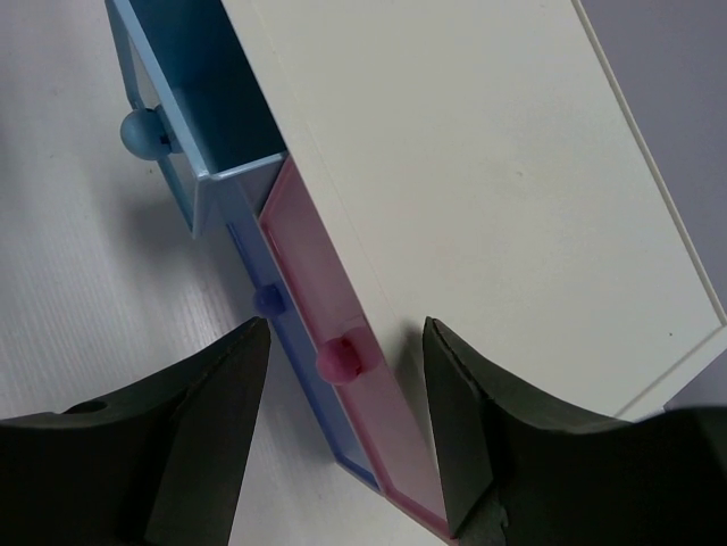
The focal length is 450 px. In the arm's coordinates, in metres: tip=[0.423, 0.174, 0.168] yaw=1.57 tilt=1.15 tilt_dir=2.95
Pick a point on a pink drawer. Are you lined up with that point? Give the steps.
Pink drawer: pixel (352, 364)
Where the gripper would land, going straight down: (314, 338)
Offset right in the image ~ 0.013 m
Offset up in the image ~ -0.010 m
Image right, in the arm's axes = (cos(yaw), sin(yaw)) = (cos(1.57), sin(1.57)) = (0.001, 1.000)
Image up, in the arm's axes = (-sin(yaw), cos(yaw)) = (-1.000, 0.001)
Move = offset right * image right + offset up * image up = 0.013 * (0.001, 1.000) + (-0.010) * (-1.000, 0.001) = (0.010, 0.013) m
Target = tip + move = (0.423, 0.174) + (0.010, 0.013) = (0.433, 0.187) m
Distance to move = sqrt(0.010**2 + 0.013**2) = 0.016 m
Lined up (within 0.02 m)? 0.016 < 0.02, so yes
